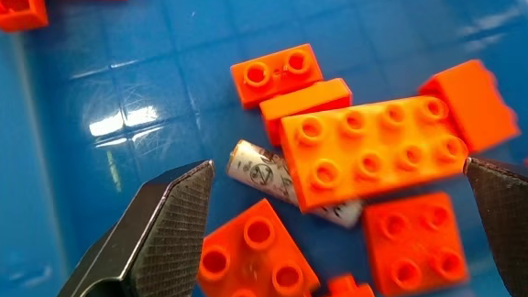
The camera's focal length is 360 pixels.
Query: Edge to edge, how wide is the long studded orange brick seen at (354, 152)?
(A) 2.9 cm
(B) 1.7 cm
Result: (A)
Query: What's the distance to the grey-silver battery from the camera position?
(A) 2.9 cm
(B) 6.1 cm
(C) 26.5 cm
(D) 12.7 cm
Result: (D)
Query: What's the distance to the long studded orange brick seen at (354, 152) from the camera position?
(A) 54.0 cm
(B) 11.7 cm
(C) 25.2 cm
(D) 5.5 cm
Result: (B)
